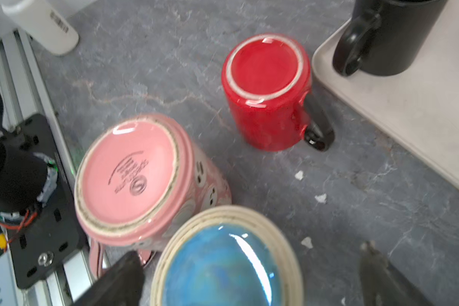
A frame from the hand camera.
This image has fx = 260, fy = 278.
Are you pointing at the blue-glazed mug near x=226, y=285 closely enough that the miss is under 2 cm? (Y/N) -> N
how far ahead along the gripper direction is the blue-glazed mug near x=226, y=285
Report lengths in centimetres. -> approx. 2.4 cm
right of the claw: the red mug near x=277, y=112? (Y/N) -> Y
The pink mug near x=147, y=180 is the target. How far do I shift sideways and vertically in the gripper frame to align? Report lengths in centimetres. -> 6.9 cm left; 2.4 cm down
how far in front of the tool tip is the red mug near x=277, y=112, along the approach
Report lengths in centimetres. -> approx. 14.4 cm
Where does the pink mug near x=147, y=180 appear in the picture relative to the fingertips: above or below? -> above
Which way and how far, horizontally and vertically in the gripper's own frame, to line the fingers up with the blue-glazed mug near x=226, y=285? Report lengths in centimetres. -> 1.2 cm left; 4.7 cm down
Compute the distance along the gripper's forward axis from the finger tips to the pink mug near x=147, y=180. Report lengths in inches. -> approx. 3.0 in
